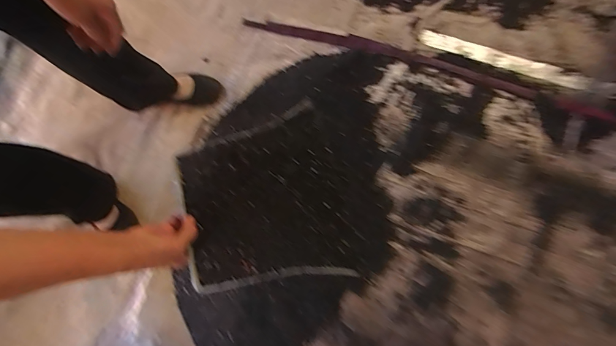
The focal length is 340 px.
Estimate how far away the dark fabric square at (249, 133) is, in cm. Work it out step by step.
Edges: (304, 99), (354, 276)
Physical span ≈ 26.7 cm
Apparent span = √((354 - 304)² + (276 - 99)²) = 184 px
Depth = focal length × physical span / apparent span = 340 × 26.7 / 184 = 49.3 cm
